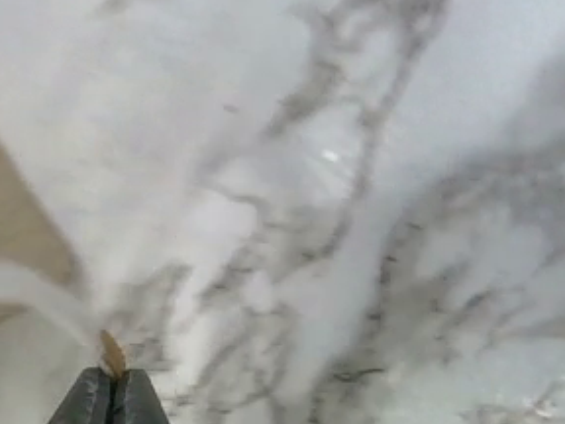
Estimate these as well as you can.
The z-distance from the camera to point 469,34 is sixteen centimetres.
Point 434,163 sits seventeen centimetres from the camera.
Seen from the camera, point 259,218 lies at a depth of eighteen centimetres.
